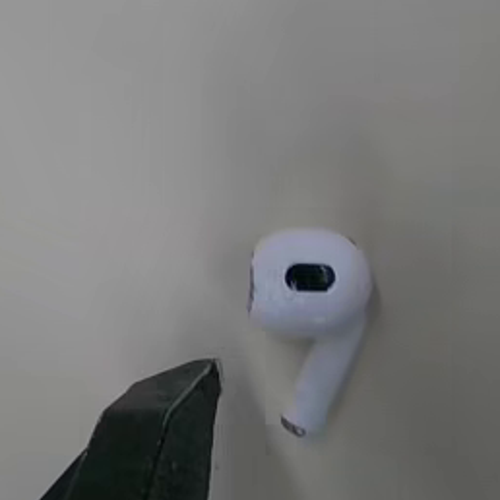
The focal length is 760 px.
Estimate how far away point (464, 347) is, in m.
0.112
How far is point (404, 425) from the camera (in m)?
0.114
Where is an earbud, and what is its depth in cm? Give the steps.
Position in the image: (311, 316)
Edges: (311, 229), (311, 435)
Size in pixels = 435 - 229 = 206 px
True size: about 3.1 cm
Distance = focal length * true size / size in pixels = 760 * 3.1 / 206 = 11.4 cm
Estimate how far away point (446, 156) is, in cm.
10.7
